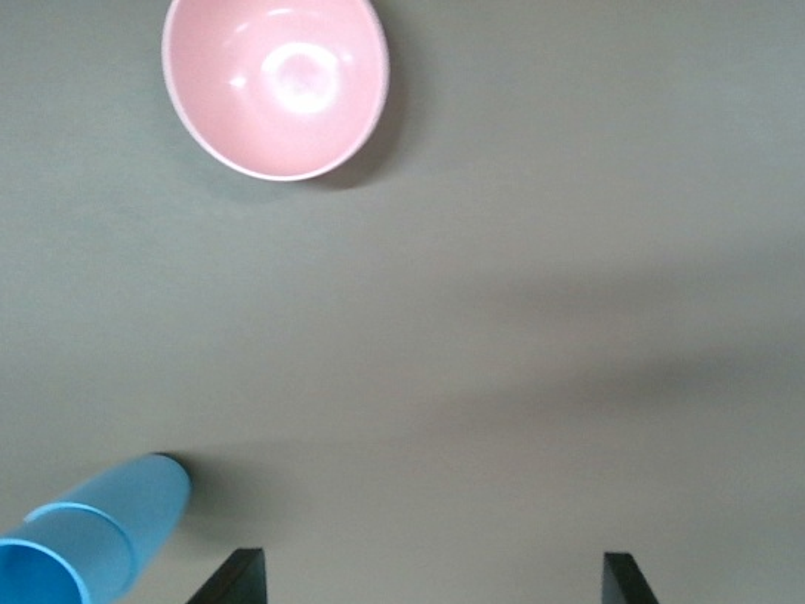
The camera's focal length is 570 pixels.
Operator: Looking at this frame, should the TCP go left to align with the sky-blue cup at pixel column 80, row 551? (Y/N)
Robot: Y.
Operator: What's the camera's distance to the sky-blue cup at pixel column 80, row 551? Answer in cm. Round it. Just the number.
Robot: 34
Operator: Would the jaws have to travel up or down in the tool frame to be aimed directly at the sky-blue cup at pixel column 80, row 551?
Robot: down
